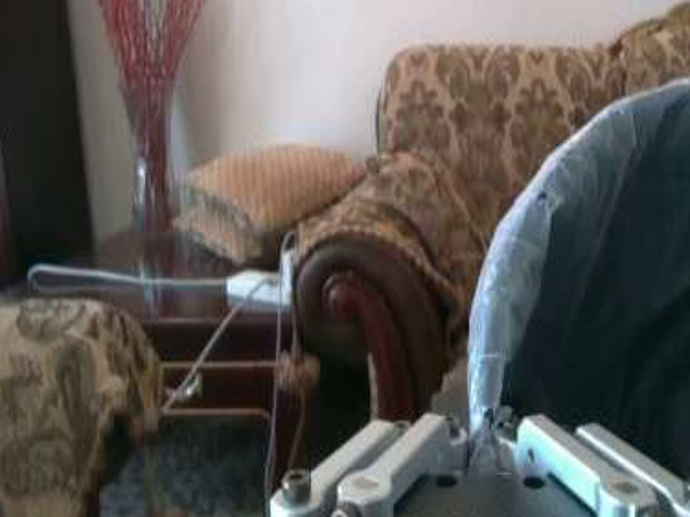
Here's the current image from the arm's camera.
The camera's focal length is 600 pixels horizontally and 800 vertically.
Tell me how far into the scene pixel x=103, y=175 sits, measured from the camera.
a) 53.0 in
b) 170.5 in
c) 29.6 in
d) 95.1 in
d
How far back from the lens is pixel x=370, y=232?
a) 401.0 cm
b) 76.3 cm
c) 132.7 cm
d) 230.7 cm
c
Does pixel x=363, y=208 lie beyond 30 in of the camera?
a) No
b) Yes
b
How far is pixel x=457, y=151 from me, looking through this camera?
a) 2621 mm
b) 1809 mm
b
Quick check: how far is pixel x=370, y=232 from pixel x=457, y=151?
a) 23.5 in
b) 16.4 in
a
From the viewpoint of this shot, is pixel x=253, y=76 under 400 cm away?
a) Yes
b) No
a
